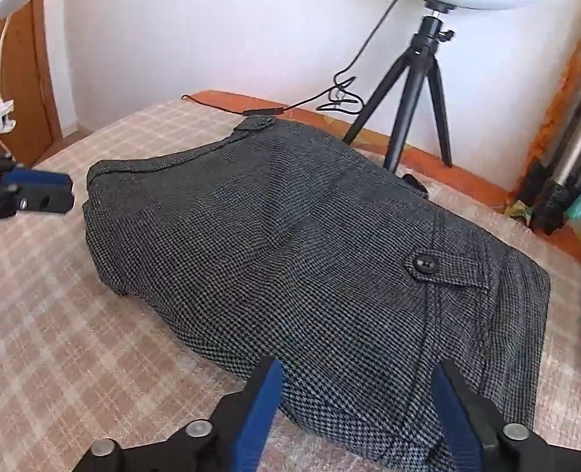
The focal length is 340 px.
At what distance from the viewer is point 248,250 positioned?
23.4 centimetres

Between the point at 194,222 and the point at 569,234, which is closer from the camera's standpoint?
the point at 194,222

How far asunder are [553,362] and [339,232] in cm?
20.1

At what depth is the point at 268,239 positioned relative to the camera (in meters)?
0.246

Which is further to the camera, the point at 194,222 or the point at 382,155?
the point at 382,155

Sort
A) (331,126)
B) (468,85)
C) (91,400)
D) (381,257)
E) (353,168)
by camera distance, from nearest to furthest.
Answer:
(91,400), (381,257), (353,168), (468,85), (331,126)

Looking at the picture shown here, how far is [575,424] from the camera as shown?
15.1 centimetres

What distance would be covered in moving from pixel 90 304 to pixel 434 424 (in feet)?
0.836

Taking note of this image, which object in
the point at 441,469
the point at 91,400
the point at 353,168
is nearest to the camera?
the point at 441,469

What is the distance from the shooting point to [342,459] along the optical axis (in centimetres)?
15.8

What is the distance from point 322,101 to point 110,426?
0.511 metres

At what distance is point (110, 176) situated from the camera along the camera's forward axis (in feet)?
0.991

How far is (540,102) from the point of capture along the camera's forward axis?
0.993 ft

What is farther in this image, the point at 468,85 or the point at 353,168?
the point at 468,85

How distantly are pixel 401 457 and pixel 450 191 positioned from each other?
30.4 cm

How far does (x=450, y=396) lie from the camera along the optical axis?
81mm

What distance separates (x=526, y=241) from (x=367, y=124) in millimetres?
289

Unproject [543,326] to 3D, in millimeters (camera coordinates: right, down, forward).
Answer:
(172, 59, 183)

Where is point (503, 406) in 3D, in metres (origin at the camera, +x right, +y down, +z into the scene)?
(0.113, 0.092, 0.142)

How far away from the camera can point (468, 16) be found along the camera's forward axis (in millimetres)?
309

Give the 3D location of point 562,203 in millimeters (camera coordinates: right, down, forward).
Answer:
(282, -43, 277)

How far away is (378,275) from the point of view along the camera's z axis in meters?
0.230

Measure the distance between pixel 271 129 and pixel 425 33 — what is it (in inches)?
7.89
